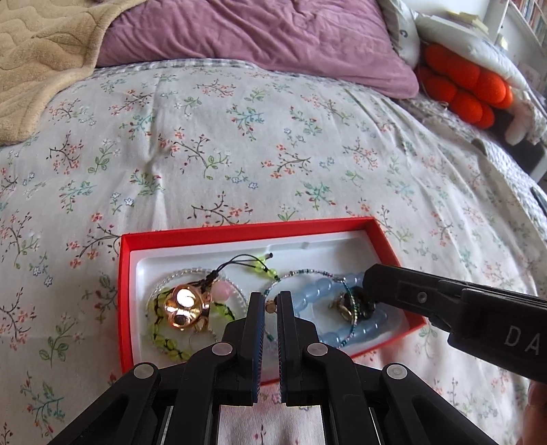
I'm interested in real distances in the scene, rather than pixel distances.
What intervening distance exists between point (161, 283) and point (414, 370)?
0.203 m

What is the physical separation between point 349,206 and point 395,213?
0.063 metres

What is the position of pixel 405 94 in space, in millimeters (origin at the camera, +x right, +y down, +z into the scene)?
(363, -376, 555)

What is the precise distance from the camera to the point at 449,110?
0.595 m

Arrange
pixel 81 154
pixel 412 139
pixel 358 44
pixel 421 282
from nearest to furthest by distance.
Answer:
pixel 421 282, pixel 81 154, pixel 412 139, pixel 358 44

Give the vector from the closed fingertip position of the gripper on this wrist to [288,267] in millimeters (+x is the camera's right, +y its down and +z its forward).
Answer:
(10, -10, 36)

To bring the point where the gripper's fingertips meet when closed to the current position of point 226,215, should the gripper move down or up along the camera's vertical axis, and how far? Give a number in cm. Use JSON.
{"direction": "up", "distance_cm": 4.8}

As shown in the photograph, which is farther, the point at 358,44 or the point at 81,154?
the point at 358,44

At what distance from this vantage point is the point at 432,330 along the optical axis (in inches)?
7.34

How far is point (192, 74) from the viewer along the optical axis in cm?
31.7

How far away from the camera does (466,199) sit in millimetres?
335

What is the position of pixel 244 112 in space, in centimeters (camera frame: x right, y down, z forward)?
(-3.6, -14.6, 28.7)

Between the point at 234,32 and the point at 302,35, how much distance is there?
0.492 feet

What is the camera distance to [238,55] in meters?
0.425

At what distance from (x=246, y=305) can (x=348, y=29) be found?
66.2cm

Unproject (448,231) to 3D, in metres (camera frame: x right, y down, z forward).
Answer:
(0.231, 0.001, 0.275)

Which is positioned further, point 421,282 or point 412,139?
point 412,139

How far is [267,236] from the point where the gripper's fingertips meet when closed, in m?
0.047

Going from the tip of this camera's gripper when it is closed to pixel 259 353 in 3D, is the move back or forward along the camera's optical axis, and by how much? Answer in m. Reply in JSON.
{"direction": "back", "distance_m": 0.050}

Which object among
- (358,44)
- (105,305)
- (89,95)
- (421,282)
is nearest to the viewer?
(421,282)

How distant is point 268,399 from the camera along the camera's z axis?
13.8cm

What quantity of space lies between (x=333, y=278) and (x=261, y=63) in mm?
479

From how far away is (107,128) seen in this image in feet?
0.760

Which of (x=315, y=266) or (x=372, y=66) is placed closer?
(x=315, y=266)

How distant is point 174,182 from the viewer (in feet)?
0.755

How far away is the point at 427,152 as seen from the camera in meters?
0.354

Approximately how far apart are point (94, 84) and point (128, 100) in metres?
0.113
